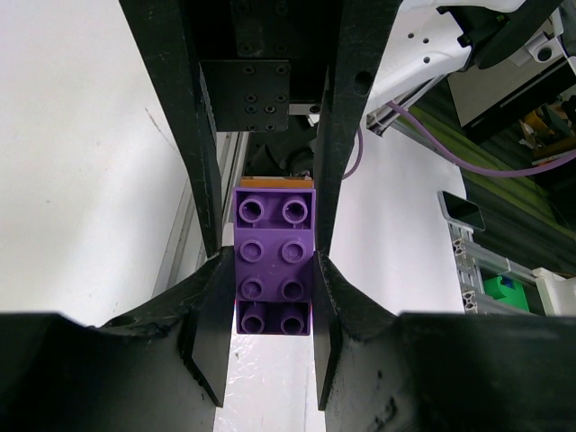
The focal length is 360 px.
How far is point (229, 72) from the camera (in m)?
0.16
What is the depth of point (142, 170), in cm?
46.2
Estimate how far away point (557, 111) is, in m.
4.16
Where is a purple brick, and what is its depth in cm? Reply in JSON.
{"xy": [273, 218], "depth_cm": 14.4}
